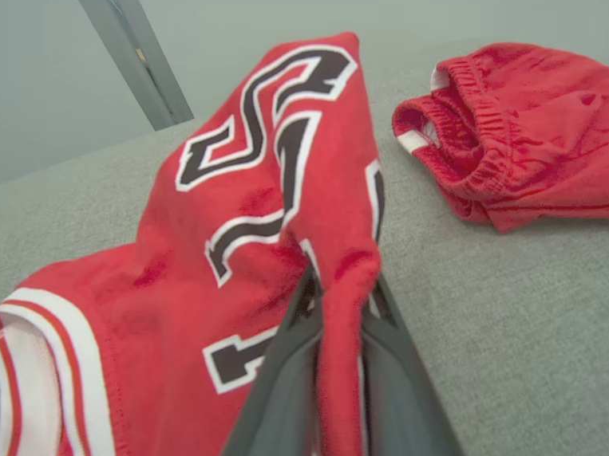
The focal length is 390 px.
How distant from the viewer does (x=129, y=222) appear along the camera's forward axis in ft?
0.959

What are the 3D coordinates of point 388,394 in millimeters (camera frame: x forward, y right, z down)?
(63, 14, 27)

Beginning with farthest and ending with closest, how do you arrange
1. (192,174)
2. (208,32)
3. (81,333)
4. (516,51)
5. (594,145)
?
(208,32), (516,51), (594,145), (81,333), (192,174)

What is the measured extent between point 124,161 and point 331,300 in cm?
35.5

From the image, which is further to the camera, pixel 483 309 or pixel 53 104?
pixel 53 104

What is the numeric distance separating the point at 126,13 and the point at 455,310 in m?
0.651

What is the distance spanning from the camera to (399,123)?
275 mm

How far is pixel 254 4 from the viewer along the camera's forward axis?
630 mm

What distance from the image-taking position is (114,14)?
602mm

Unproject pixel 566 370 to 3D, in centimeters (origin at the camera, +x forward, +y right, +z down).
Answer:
(16.1, 11.3, 6.2)

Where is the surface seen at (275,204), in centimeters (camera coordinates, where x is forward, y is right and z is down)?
(11.5, -0.8, -0.7)

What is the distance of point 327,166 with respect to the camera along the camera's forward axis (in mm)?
94

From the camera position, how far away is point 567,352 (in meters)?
0.166

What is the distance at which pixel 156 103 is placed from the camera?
698 mm

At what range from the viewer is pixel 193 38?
25.50 inches

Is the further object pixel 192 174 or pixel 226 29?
pixel 226 29

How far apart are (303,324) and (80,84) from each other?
28.33 inches

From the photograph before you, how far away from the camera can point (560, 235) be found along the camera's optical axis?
0.205 meters

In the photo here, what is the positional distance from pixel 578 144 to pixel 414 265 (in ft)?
0.353

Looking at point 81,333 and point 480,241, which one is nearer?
point 81,333

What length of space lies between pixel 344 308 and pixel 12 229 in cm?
35.4

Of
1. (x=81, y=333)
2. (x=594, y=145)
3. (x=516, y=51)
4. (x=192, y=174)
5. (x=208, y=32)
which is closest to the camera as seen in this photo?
(x=192, y=174)

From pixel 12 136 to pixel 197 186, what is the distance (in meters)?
0.728
